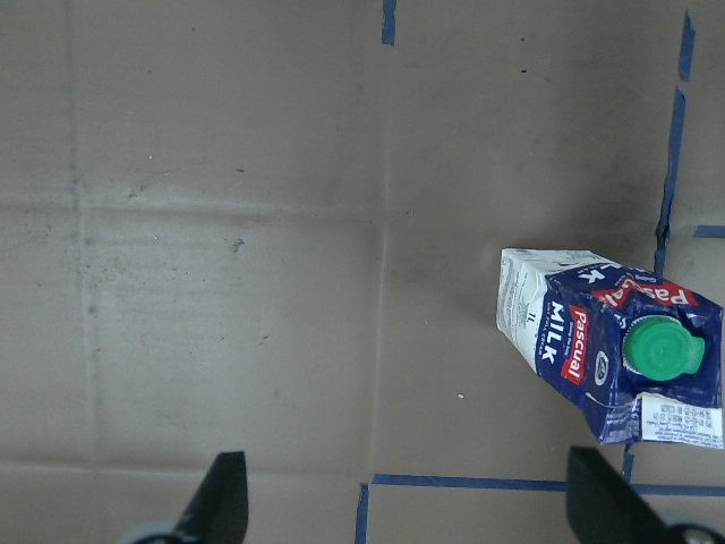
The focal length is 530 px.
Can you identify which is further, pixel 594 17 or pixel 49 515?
pixel 49 515

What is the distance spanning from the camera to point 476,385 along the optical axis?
1.496 ft

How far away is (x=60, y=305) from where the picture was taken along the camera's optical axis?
44.3 centimetres

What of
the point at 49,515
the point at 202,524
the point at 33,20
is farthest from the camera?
the point at 49,515

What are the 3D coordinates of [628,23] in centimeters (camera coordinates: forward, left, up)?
(40.4, -20.4, 19.4)

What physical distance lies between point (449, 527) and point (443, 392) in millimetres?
131

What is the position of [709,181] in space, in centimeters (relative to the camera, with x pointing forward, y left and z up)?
(42.5, -28.1, 7.5)

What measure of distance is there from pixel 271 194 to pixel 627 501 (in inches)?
14.10

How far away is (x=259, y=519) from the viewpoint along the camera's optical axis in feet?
1.569

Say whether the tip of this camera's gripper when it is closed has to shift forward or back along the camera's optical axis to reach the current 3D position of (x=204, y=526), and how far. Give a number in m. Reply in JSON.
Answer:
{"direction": "back", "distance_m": 0.049}

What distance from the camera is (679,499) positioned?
0.476 metres

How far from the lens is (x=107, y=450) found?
1.530 ft

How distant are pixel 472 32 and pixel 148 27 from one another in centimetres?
25.0

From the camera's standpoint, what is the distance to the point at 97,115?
416mm

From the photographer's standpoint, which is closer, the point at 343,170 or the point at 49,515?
the point at 343,170

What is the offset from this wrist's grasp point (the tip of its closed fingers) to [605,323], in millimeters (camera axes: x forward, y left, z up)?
(104, -109, 33)

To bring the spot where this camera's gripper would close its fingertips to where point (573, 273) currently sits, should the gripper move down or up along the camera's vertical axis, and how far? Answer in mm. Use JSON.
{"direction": "up", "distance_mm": 58}

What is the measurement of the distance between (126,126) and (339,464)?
33.6 cm

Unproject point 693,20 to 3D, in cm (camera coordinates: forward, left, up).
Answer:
(40.4, -25.5, 19.6)

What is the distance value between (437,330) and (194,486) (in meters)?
0.260

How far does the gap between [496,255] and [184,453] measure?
32.3 centimetres

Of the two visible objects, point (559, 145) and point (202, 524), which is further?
point (559, 145)

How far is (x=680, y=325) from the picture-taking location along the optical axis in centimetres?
25.5

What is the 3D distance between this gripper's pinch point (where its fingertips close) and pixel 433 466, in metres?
0.333

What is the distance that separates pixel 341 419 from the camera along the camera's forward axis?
46.1 centimetres

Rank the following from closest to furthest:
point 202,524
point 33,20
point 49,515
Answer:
point 202,524
point 33,20
point 49,515

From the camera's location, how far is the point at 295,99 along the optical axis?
41.4 cm
